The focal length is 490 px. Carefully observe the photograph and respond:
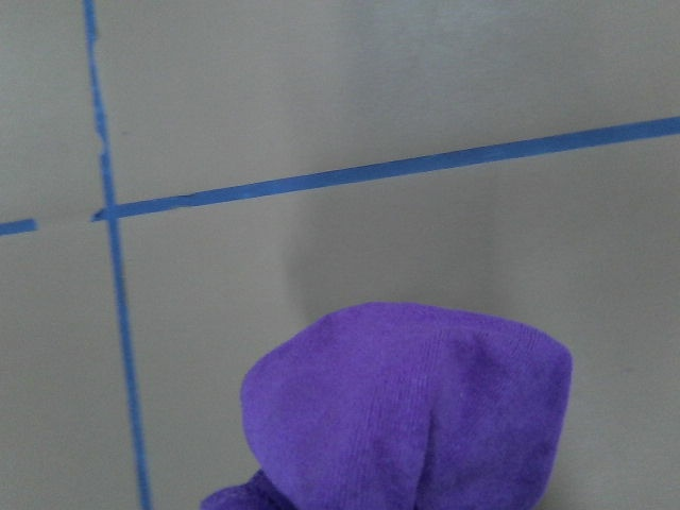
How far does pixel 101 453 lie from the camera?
384mm

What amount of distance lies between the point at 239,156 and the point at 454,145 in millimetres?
149

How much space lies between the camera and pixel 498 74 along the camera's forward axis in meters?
0.307

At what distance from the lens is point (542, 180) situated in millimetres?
301

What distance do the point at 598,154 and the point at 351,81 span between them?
162 millimetres

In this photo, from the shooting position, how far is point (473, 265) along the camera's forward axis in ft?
1.023

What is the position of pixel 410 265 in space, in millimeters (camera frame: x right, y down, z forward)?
(45, 8, 322)

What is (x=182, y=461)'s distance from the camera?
0.366m

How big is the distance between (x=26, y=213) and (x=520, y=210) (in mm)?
379

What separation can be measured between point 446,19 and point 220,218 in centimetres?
20.3

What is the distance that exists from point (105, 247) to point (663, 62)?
1.299ft

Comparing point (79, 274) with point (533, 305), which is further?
point (79, 274)

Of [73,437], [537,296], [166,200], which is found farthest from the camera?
[73,437]

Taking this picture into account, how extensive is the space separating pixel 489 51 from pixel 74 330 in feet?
1.200

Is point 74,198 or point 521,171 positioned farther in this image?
point 74,198

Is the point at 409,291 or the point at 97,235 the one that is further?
the point at 97,235

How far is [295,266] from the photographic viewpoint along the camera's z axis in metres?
0.341

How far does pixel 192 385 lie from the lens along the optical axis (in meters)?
0.363

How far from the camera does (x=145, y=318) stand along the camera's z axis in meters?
0.372

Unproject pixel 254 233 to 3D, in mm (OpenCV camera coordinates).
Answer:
(-62, -14, 349)

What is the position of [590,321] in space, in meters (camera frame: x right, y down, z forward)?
(0.150, 0.041, 0.296)

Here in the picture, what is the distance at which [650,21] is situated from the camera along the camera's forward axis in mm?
285

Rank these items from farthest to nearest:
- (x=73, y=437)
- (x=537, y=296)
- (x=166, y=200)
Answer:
(x=73, y=437), (x=166, y=200), (x=537, y=296)
